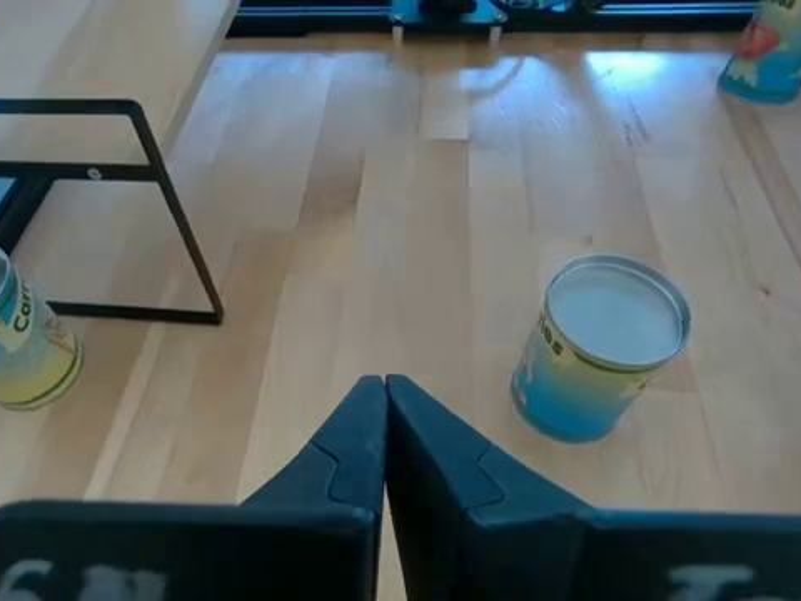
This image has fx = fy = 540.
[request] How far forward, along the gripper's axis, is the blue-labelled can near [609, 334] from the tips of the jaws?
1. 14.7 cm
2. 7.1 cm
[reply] 1. 14.7 cm
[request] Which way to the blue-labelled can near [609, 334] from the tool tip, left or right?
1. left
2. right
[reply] 2. right
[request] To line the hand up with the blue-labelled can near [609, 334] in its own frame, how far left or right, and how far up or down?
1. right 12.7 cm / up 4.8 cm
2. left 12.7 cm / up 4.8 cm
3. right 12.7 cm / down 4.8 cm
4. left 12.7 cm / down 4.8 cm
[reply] 3. right 12.7 cm / down 4.8 cm
